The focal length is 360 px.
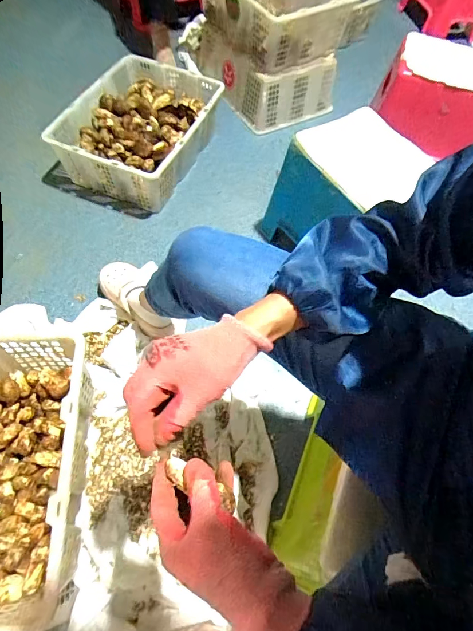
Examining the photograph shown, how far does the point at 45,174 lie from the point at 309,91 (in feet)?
3.069

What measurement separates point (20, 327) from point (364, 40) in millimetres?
1783

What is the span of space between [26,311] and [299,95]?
1.115 meters

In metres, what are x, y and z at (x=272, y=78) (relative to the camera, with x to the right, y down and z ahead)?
(0.111, -0.731, 1.114)

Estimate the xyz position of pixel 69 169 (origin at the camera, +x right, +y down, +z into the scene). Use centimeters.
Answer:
(-47.4, -41.6, 102.5)

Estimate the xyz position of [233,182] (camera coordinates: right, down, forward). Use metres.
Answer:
(-0.010, -0.418, 1.138)

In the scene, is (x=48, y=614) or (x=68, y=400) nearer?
(x=48, y=614)

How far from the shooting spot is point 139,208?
1.054 metres

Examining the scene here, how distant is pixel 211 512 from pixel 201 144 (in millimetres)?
1114

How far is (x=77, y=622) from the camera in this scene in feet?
1.927

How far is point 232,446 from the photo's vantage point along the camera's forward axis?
0.760 meters

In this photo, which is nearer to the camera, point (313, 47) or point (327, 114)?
point (313, 47)

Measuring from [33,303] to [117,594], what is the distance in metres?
0.632

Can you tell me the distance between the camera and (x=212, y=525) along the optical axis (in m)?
0.270

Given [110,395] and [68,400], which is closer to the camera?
[68,400]

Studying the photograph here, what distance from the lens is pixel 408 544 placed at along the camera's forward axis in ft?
1.042

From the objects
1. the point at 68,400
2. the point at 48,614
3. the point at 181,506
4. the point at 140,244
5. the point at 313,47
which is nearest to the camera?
the point at 181,506

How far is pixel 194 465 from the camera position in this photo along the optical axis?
12.55 inches

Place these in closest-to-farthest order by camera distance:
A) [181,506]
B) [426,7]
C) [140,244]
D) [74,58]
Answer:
[181,506] < [140,244] < [74,58] < [426,7]

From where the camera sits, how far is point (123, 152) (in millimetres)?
994

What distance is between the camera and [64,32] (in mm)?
1269

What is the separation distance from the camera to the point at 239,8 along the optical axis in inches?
45.98

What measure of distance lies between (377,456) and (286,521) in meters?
0.359
